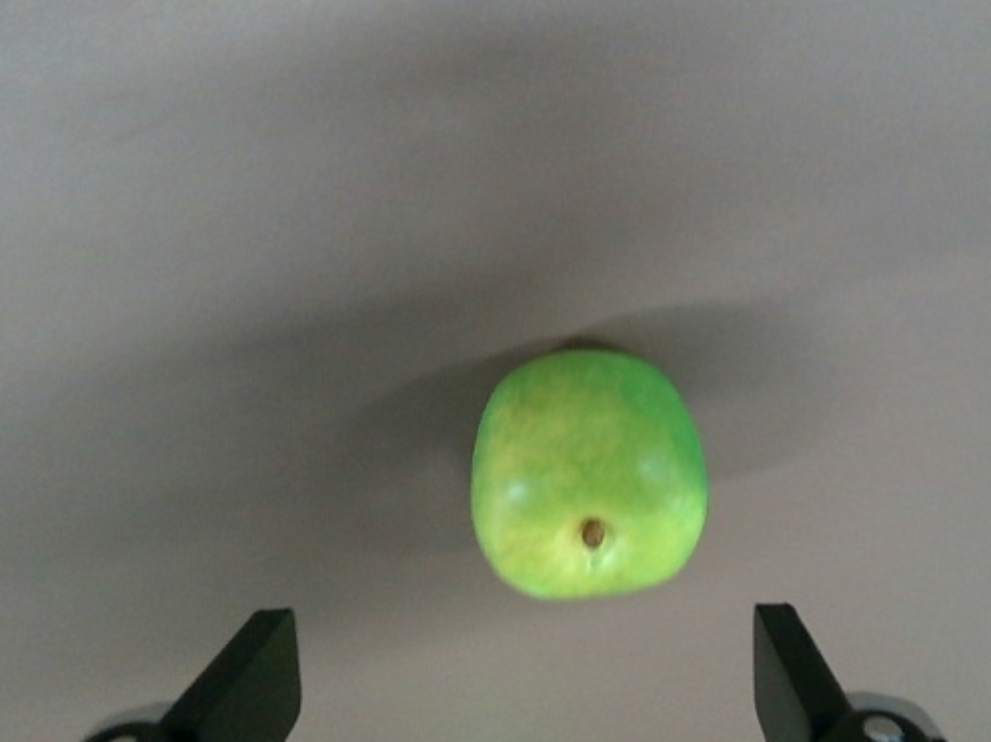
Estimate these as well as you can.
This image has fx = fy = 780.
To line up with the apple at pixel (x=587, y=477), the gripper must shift right.
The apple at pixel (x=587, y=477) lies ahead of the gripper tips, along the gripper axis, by 7 cm.
